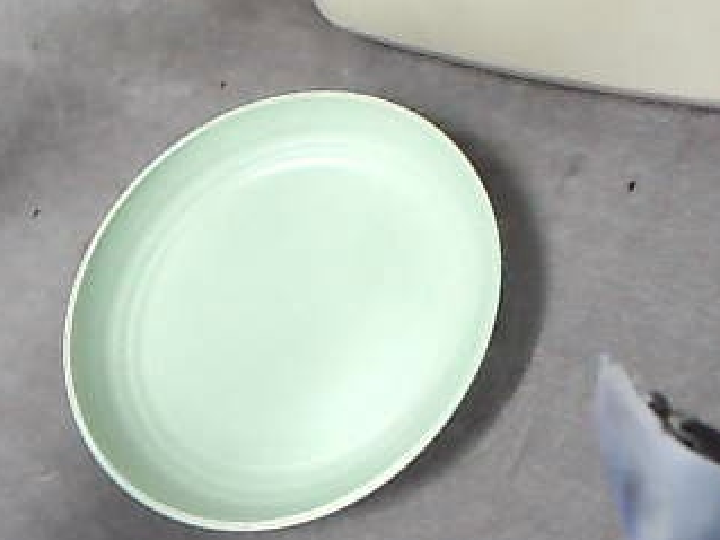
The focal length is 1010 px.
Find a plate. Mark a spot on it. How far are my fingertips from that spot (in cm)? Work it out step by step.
Where the fingertips would meet: at (256, 405), depth ~ 13.4 cm
Plate: at (285, 306), depth ~ 44.1 cm
Forward = object depth - fingertip depth = 44.1 - 13.4 = 30.7 cm
Right of the fingertips ~ 1.2 cm
Down from the fingertips ~ 1.6 cm
Total distance = sqrt(forward**2 + right**2 + down**2) = sqrt(30.7**2 + 1.2**2 + 1.6**2) = 30.8 cm
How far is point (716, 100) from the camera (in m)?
0.387
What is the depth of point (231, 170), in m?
0.485
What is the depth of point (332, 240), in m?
0.445
